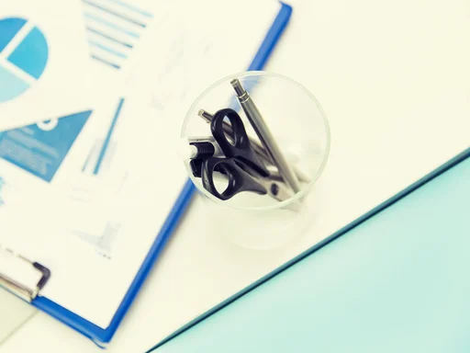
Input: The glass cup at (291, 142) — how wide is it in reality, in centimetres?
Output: 9.8 cm.
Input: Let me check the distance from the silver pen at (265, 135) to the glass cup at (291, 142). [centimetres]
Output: 4.6 cm.
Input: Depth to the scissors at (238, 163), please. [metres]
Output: 0.416 m.
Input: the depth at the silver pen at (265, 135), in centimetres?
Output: 42.7 cm.
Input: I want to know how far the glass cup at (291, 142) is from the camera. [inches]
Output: 18.4 in.
